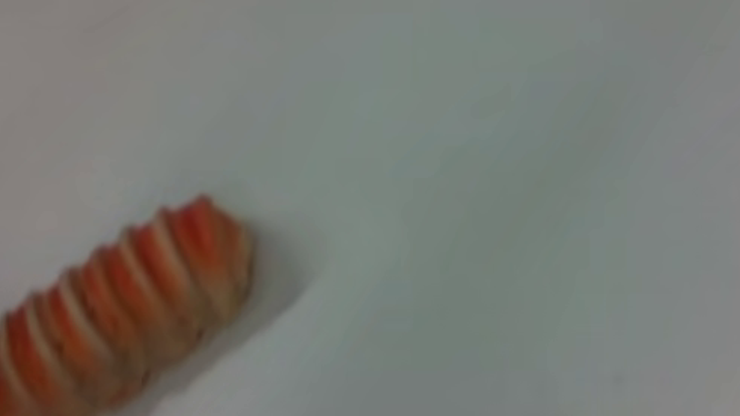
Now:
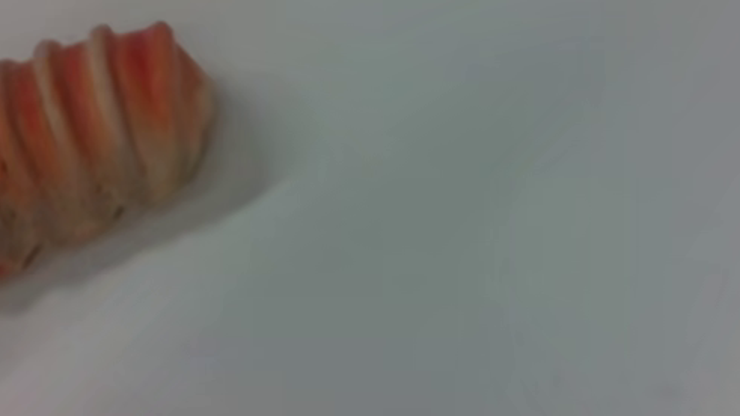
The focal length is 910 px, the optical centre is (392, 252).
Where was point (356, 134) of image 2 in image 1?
[356, 239]
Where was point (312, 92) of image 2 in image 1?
[319, 215]
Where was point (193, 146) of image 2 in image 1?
[241, 276]
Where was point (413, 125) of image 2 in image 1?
[395, 224]
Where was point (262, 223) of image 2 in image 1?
[301, 320]
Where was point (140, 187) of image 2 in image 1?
[210, 313]
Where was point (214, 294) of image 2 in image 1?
[276, 379]
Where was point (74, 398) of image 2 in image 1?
out of view
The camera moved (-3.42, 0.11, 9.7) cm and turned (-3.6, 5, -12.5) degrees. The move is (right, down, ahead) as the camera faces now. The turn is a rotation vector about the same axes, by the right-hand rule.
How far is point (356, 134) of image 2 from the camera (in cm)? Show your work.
Match in image 1: (356, 239)
Lens distortion: small
Corrected for the turn = (356, 239) rotated by (3.6, -5, 12.5) degrees = (286, 166)
Disparity in x = 286 - 356 = -70 px
Pixels from centre = 286 - 392 = -106 px
Depth = (focal length * move right - pixels from centre * move ahead) / disparity = (910 * (-3.42) - (-106) * 9.7) / (-70) = (-3112.2 - (-1028.2)) / (-70) = -2084 / (-70) = 29.8 cm
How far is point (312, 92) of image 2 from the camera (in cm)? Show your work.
Match in image 1: (319, 215)
Lens distortion: small
Corrected for the turn = (319, 215) rotated by (3.6, -5, 12.5) degrees = (255, 133)
Disparity in x = 255 - 312 = -57 px
Pixels from centre = 255 - 392 = -137 px
Depth = (focal length * move right - pixels from centre * move ahead) / disparity = (910 * (-3.42) - (-137) * 9.7) / (-57) = (-3112.2 - (-1328.9)) / (-57) = -1783.3 / (-57) = 31.3 cm
